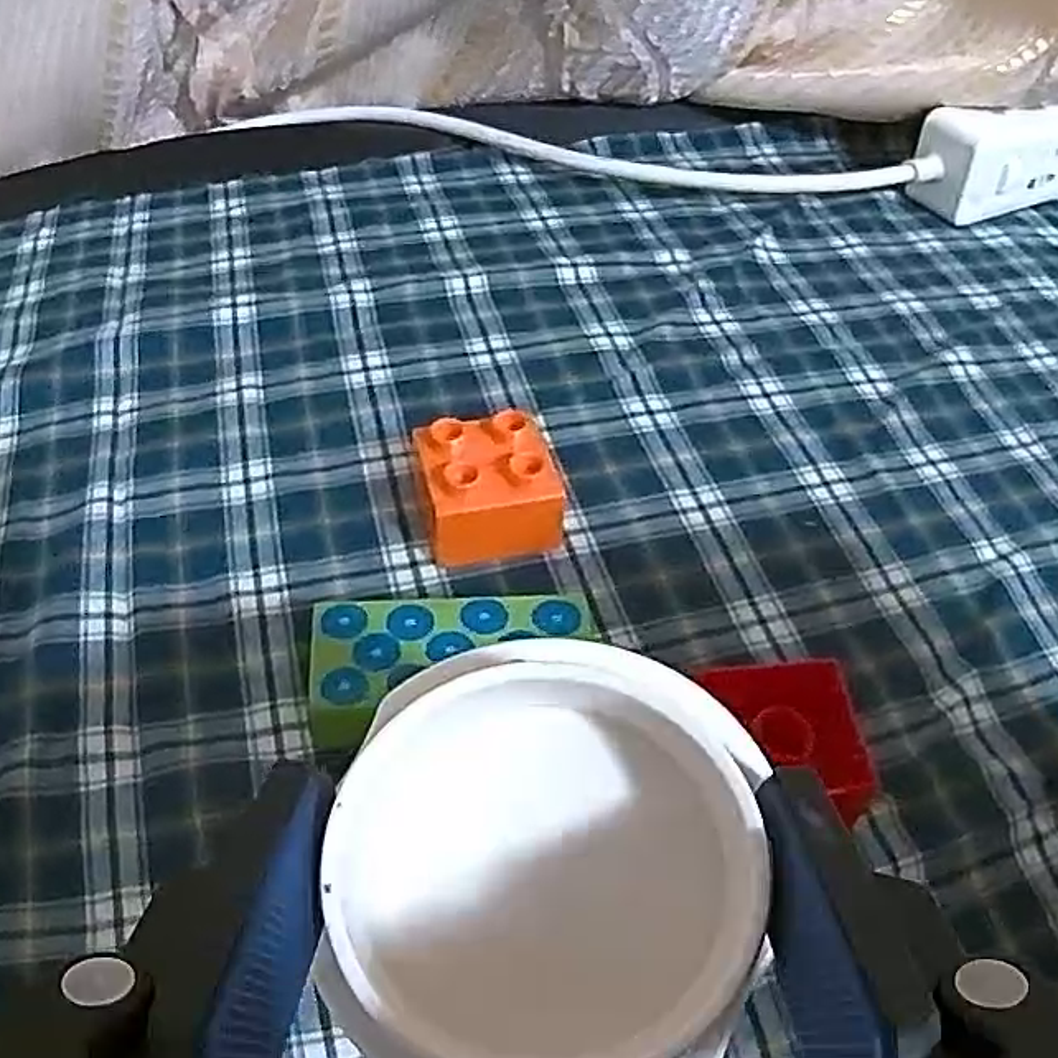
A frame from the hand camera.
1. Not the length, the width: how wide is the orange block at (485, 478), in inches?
1.3 inches
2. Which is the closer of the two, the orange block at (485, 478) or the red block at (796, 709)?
The red block
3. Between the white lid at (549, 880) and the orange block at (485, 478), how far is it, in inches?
5.6 inches
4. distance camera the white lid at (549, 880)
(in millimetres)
109 millimetres
